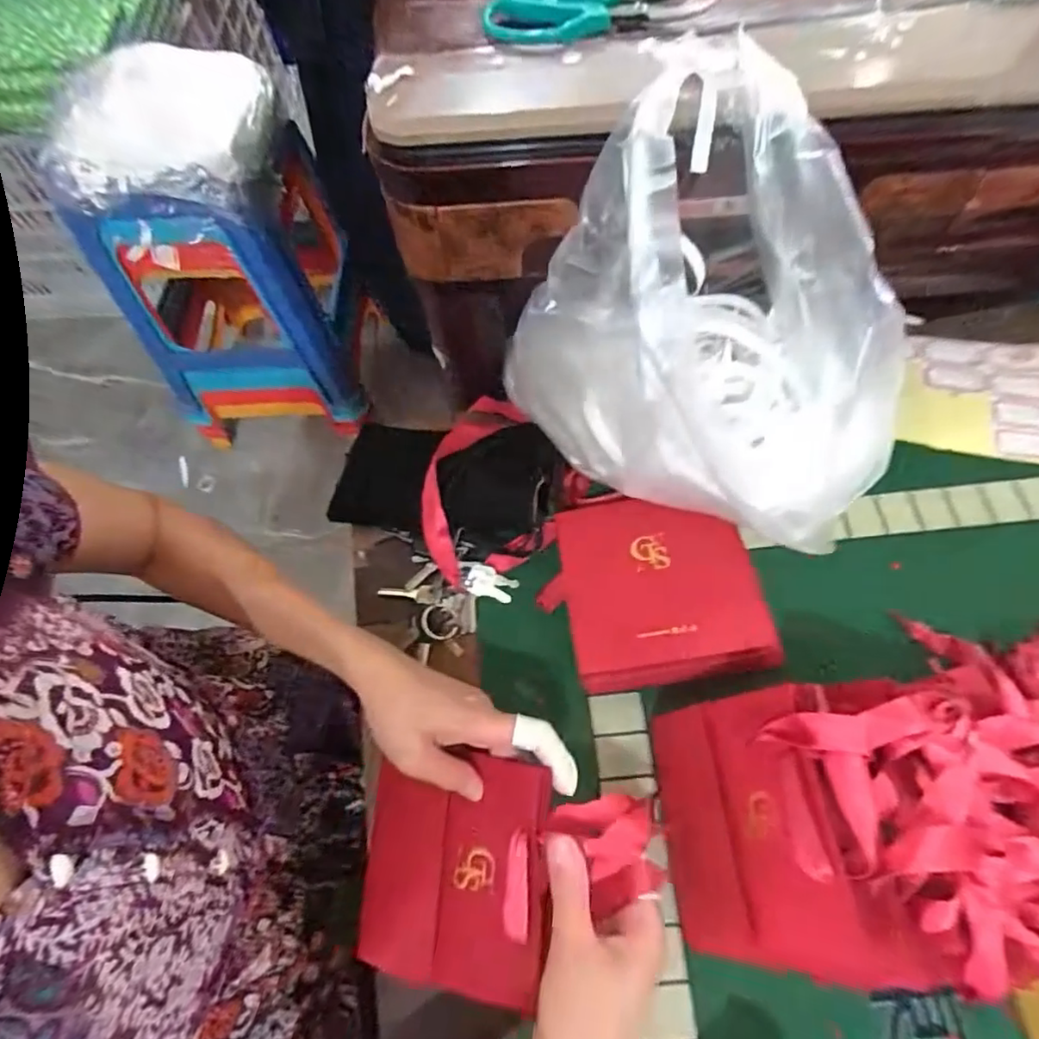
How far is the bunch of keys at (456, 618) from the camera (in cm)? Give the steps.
Opposite edges: (403, 648), (510, 578)
Physical span ~ 10.9 cm
Span in pixels = sqrt((510 - 403)**2 + (648 - 578)**2) = 128 px
Focal length ~ 590 px
Distance = focal length * physical span / span in pixels = 590 * 10.9 / 128 = 50.2 cm
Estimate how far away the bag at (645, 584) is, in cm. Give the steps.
Opposite edges: (538, 596), (765, 597)
Physical span ~ 18.3 cm
Span in pixels = sqrt((765 - 538)**2 + (597 - 596)**2) = 227 px
Distance = focal length * physical span / span in pixels = 590 * 18.3 / 227 = 47.6 cm
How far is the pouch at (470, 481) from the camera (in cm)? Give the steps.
Opposite edges: (347, 454), (558, 501)
Physical span ~ 19.5 cm
Span in pixels = sqrt((558 - 347)**2 + (501 - 454)**2) = 216 px
Distance = focal length * physical span / span in pixels = 590 * 19.5 / 216 = 53.3 cm
